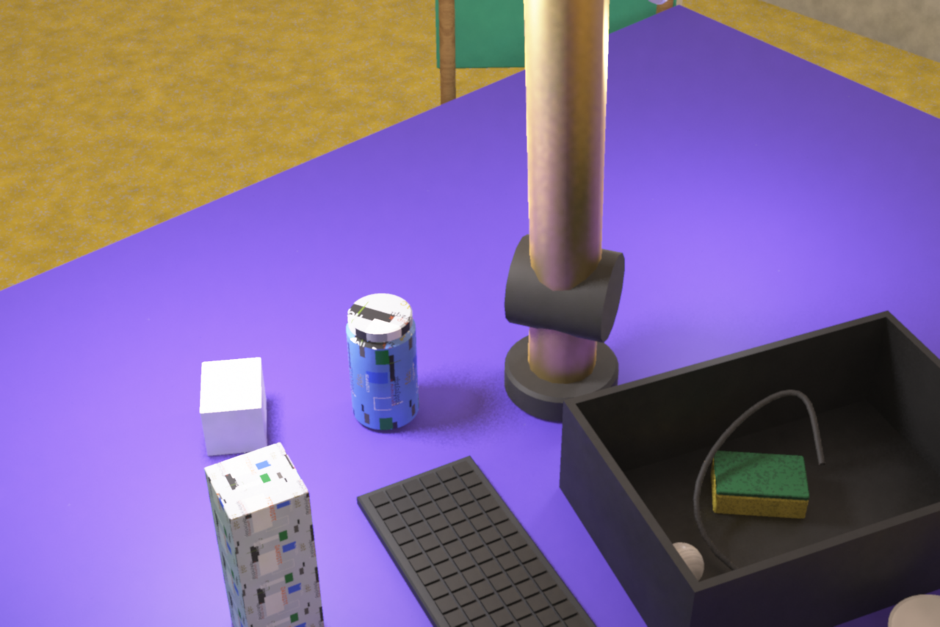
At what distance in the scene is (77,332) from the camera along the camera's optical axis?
158.6 cm

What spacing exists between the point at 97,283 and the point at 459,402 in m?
0.506

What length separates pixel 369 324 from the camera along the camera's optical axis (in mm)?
1372

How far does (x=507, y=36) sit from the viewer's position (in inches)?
92.68

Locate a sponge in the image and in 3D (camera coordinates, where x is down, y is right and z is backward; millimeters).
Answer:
[759, 484], at (171, 289, -1333)

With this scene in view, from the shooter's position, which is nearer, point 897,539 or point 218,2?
point 897,539

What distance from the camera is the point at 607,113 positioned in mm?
1991

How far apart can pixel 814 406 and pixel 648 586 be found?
354 millimetres

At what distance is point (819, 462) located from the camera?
51.99 inches

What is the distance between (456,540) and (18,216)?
86.64 inches

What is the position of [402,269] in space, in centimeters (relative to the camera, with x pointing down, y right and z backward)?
(-5.6, -8.6, -168.4)

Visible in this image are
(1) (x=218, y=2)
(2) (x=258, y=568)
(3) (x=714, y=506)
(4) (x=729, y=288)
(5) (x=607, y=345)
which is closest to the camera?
(2) (x=258, y=568)

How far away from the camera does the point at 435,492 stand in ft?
4.440

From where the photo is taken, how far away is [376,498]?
4.417ft

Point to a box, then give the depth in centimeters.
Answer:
(266, 540), 110.9 centimeters

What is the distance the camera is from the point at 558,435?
1442mm

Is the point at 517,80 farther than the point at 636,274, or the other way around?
the point at 517,80

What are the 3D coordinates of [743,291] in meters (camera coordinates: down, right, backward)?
(-0.027, 0.337, -1.643)

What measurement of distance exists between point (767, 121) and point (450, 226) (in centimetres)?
53.7
